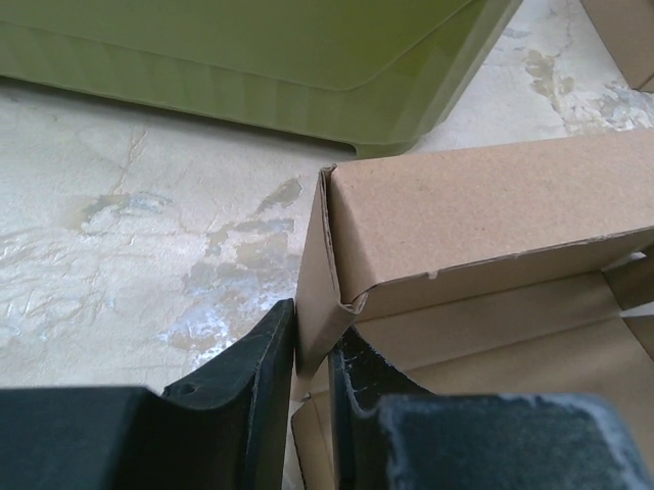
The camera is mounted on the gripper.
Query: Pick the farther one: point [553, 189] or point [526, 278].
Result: point [526, 278]
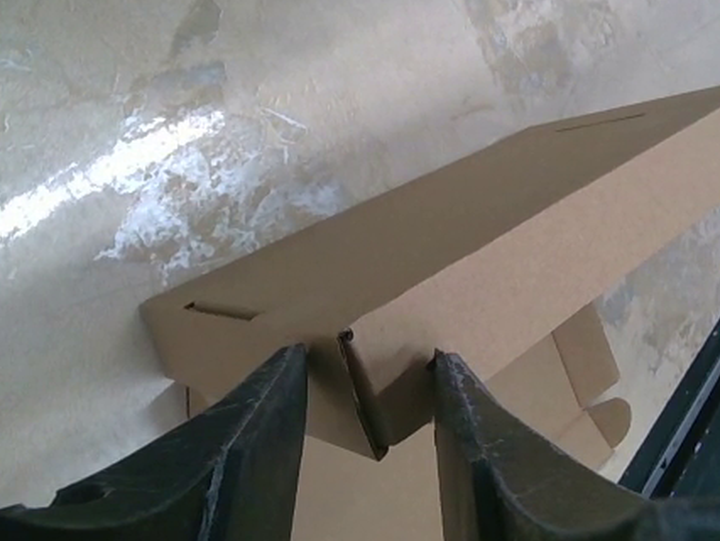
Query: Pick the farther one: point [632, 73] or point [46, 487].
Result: point [632, 73]
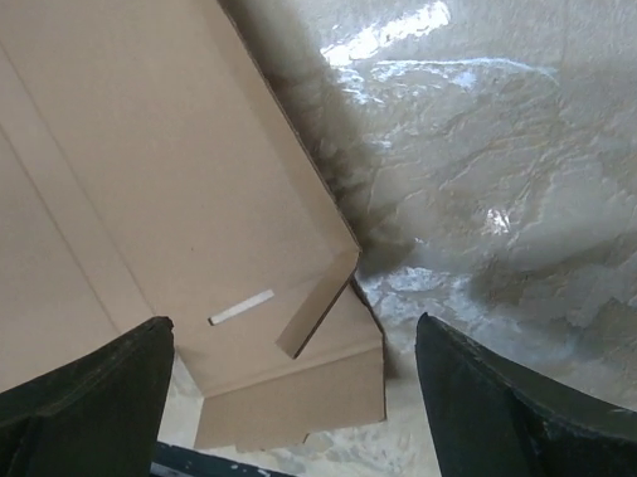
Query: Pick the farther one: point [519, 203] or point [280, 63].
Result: point [280, 63]
